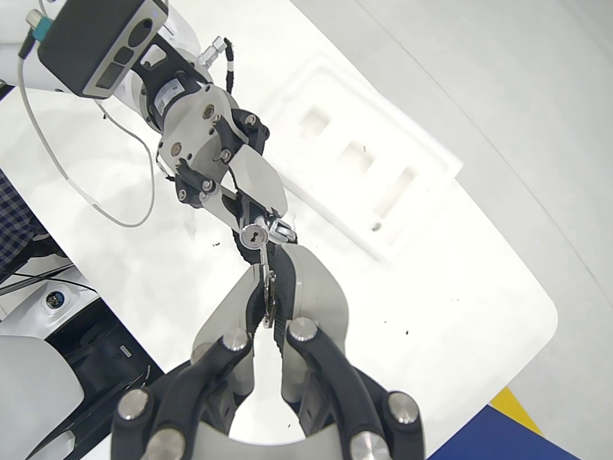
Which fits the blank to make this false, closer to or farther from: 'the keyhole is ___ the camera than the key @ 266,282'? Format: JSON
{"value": "closer to"}
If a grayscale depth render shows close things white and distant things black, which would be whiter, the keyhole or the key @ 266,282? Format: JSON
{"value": "the key"}
